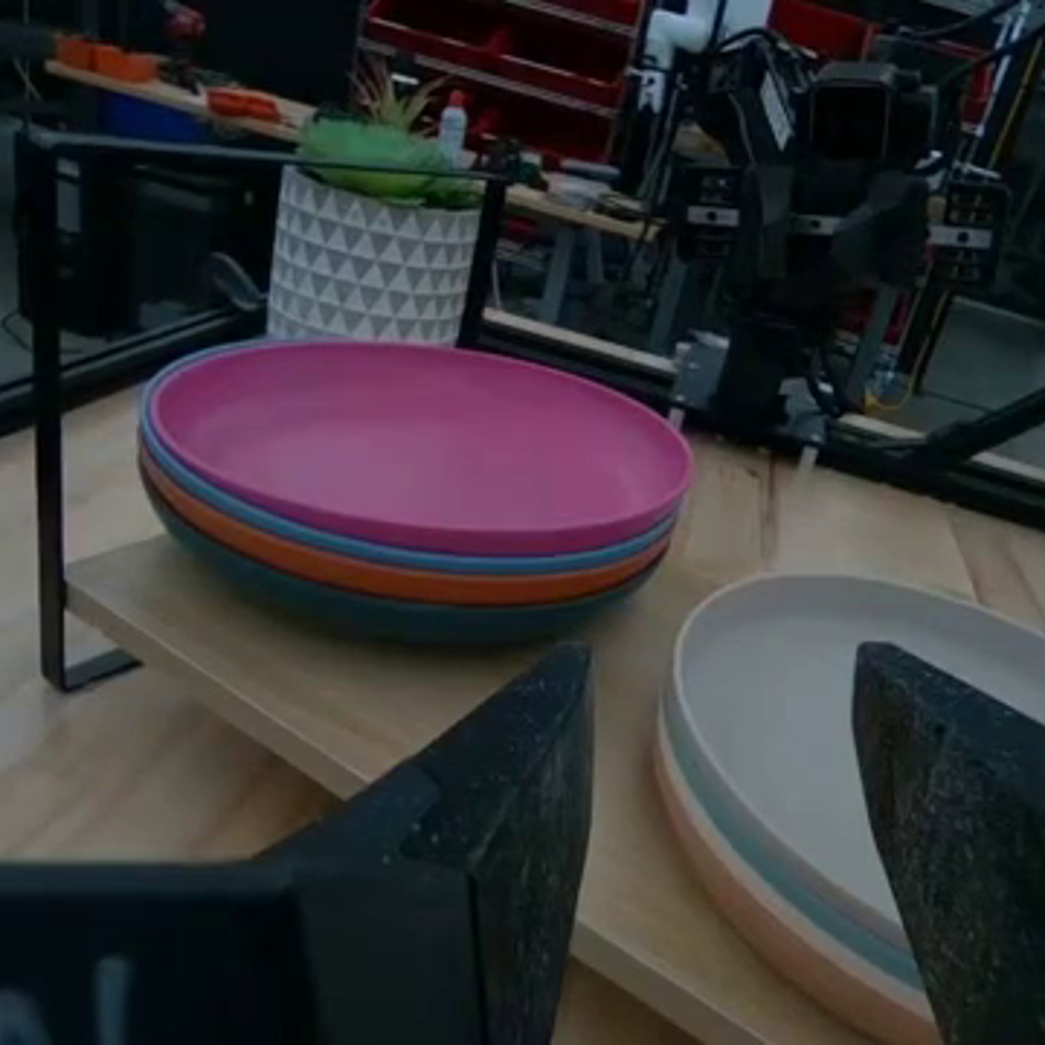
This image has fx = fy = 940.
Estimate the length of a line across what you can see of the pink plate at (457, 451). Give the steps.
Real size ≈ 18.6 cm
Endpoints: (149, 417), (689, 477)
Size in pixels = √((689 − 149)² + (477 − 417)²) = 543 px
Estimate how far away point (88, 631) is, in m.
0.337
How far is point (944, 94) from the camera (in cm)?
56.2
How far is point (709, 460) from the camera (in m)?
0.688
